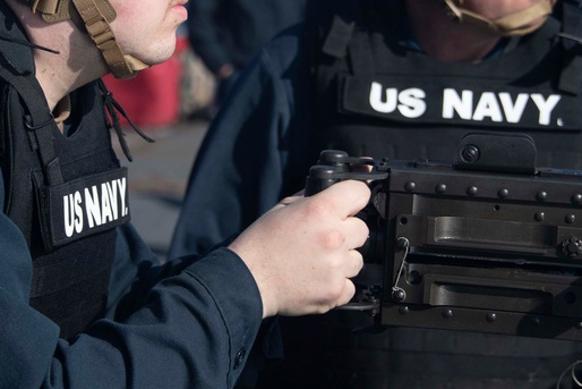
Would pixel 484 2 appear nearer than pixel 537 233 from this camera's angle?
No

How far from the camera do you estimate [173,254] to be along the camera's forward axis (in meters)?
2.82

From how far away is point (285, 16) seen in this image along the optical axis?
8.54 meters

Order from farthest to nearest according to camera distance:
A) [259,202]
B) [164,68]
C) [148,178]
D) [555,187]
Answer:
[164,68], [148,178], [259,202], [555,187]

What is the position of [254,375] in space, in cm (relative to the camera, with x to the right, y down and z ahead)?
(-7, 35, 221)

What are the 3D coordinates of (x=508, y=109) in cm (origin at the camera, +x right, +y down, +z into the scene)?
(54, -21, 277)

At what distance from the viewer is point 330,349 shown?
2.75m

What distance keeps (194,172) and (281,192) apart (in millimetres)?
236

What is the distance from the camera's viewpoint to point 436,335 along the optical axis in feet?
8.93

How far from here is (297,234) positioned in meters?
1.89

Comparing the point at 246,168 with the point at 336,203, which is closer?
the point at 336,203

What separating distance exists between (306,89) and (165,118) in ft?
33.7

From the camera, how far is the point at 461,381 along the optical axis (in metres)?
2.74

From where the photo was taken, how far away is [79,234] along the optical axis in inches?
81.1

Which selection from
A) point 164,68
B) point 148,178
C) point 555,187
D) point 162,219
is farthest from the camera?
point 164,68

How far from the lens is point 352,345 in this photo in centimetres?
275

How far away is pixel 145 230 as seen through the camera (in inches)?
317

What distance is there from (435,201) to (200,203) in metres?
1.00

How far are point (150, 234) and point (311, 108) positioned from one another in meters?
5.21

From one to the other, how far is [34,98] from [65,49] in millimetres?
145

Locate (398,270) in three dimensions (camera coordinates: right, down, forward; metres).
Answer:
(0.19, 0.14, 2.02)

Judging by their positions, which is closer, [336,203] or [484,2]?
[336,203]

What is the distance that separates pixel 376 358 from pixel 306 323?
7.5 inches
